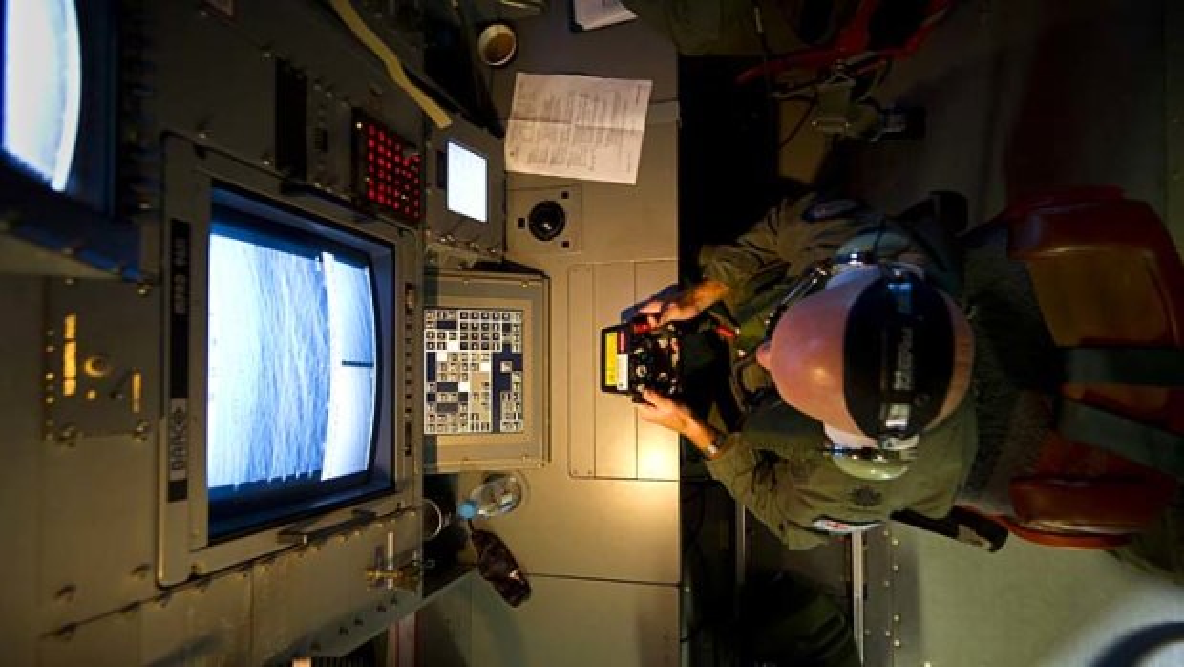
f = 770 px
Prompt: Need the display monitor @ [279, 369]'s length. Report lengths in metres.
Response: Estimated 0.503 metres.

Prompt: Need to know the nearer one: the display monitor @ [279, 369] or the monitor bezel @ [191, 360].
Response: Pretty sure it's the monitor bezel.

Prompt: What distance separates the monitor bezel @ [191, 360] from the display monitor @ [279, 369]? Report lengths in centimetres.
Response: They're about 15.5 centimetres apart.

